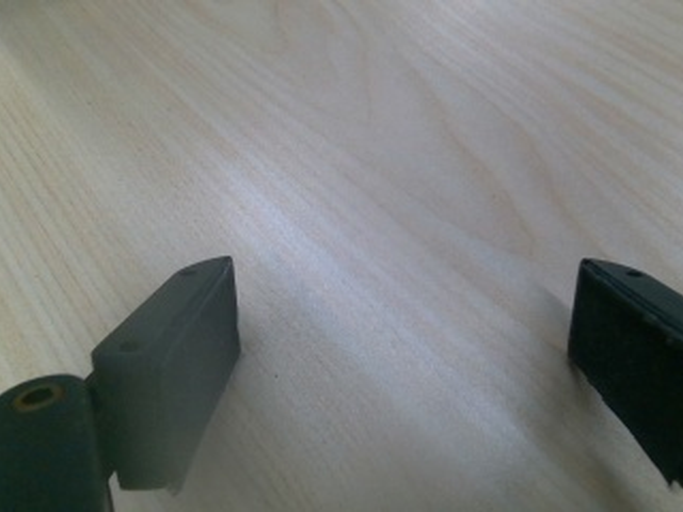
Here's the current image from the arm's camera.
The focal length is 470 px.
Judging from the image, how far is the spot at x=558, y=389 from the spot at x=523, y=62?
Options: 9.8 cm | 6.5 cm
9.8 cm
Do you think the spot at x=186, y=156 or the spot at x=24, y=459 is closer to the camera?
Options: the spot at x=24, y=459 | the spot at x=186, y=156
the spot at x=24, y=459
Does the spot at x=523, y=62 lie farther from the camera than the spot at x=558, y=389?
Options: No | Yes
Yes
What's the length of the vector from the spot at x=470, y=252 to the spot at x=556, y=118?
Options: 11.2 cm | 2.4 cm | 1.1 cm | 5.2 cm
5.2 cm
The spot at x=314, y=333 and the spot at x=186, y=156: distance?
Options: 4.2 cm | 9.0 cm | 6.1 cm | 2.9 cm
6.1 cm
